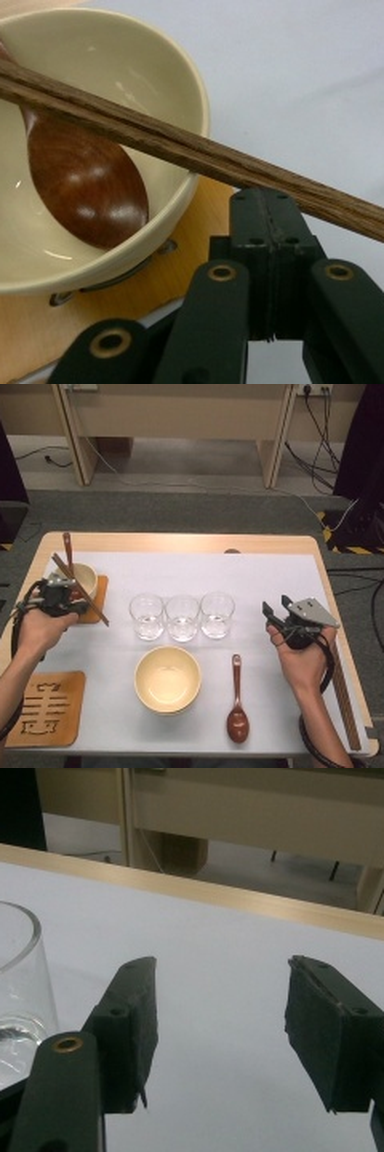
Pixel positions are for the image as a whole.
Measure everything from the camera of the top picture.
Which is farther out, the spoon at [87, 181] or point [347, 55]? point [347, 55]
distance from camera to point [236, 229]? (Unit: cm) 8.4cm
Which one's further back, point [208, 280] or point [368, 90]? point [368, 90]
What's the extra depth of point [216, 41] beyond point [335, 160]? (Unit: cm) 5.0cm
Find the depth of point [243, 255]. (Unit: cm) 7.7cm
Measure the spoon at [87, 181] to point [335, 160], straight line. (Unit: cm) 13.1cm
